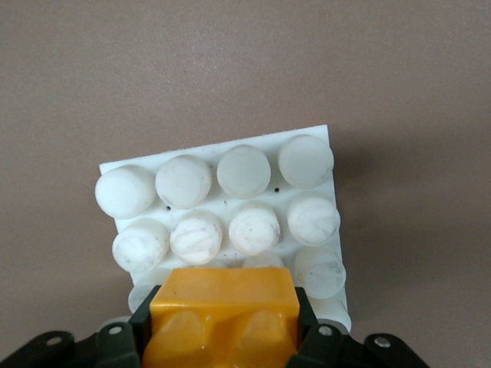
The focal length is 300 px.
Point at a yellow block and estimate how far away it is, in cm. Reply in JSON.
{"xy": [217, 317], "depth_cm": 11.1}
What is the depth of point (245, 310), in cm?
11.2
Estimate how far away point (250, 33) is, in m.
0.15
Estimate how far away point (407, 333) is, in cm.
19.3
